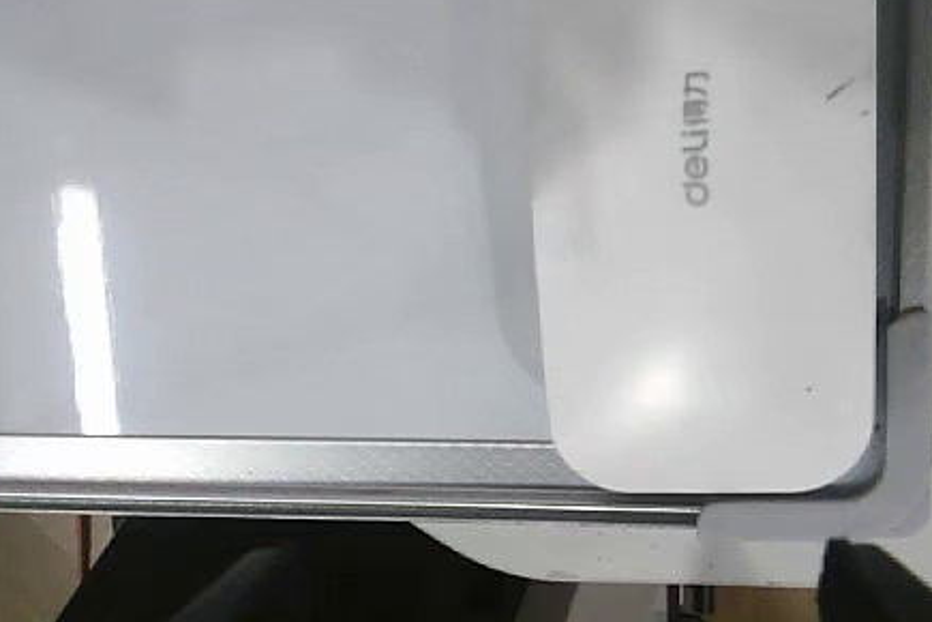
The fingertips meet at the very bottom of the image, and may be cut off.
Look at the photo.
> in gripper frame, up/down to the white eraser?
Up: 25 mm.
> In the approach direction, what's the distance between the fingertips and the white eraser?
Roughly 80 mm.
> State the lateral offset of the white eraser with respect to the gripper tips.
Right: 29 mm.
